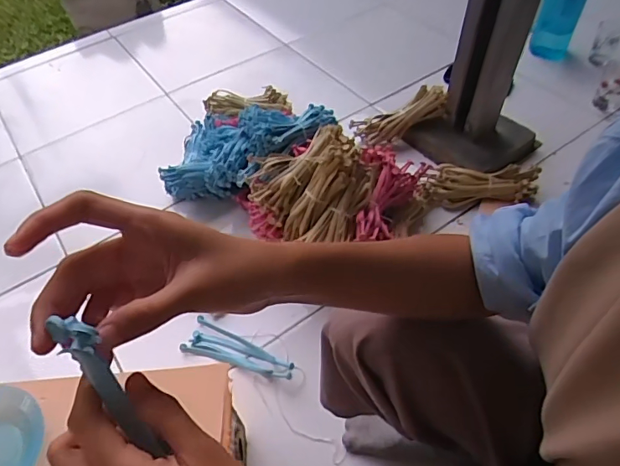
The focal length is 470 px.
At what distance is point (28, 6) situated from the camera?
207.7 cm

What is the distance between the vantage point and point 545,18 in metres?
1.140

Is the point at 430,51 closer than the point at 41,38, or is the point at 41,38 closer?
the point at 430,51

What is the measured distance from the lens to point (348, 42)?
139.1cm

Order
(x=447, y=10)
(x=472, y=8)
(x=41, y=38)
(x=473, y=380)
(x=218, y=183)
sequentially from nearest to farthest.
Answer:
1. (x=473, y=380)
2. (x=472, y=8)
3. (x=218, y=183)
4. (x=447, y=10)
5. (x=41, y=38)

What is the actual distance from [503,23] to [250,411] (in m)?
0.764

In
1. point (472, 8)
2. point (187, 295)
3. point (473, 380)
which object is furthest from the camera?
point (472, 8)

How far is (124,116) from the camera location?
1.204 m

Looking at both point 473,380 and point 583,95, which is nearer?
point 473,380

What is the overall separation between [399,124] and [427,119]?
6.1cm

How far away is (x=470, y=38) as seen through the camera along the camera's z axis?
84.8 cm

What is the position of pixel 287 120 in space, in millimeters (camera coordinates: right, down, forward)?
(-44, -221, 920)

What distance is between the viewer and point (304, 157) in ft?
2.697

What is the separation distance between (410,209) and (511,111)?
0.445 metres

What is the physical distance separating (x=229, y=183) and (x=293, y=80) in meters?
0.642

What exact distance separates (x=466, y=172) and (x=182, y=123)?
743mm

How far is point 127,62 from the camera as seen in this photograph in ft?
4.853

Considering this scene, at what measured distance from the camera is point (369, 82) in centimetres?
150.5

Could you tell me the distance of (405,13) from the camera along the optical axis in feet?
4.512

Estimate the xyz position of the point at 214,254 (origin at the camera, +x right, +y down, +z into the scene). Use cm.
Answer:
(-5.0, 1.1, 24.4)

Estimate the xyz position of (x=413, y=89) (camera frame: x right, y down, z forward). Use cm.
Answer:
(26.0, -36.1, 117.8)

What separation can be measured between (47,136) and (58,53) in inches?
10.49

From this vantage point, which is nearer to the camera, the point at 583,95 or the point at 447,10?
the point at 583,95
